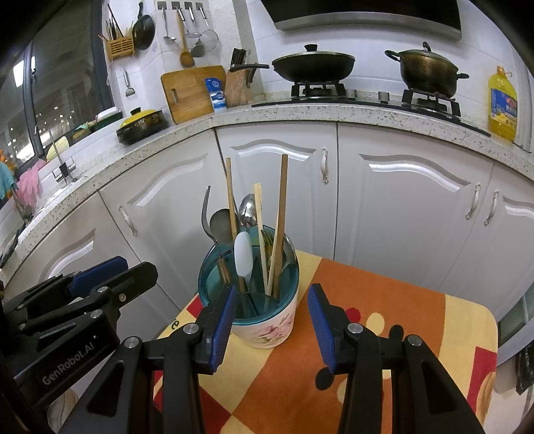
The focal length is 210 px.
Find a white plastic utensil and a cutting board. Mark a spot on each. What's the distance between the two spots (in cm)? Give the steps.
White plastic utensil: at (243, 254), depth ≈ 25.3 cm
Cutting board: at (190, 92), depth ≈ 76.3 cm
Gap in the image plane ≈ 80.3 cm
Depth gap = 76.3 − 25.3 = 51.0 cm
Distance = √(gap in the image plane² + depth gap²) = √(80.3² + 51.0²) = 95.1 cm
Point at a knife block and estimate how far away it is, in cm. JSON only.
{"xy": [239, 83], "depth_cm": 81.2}
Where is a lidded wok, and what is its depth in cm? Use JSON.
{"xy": [312, 65], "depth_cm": 50.3}
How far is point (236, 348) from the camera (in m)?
0.279
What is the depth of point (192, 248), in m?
0.759
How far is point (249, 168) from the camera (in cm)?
71.9
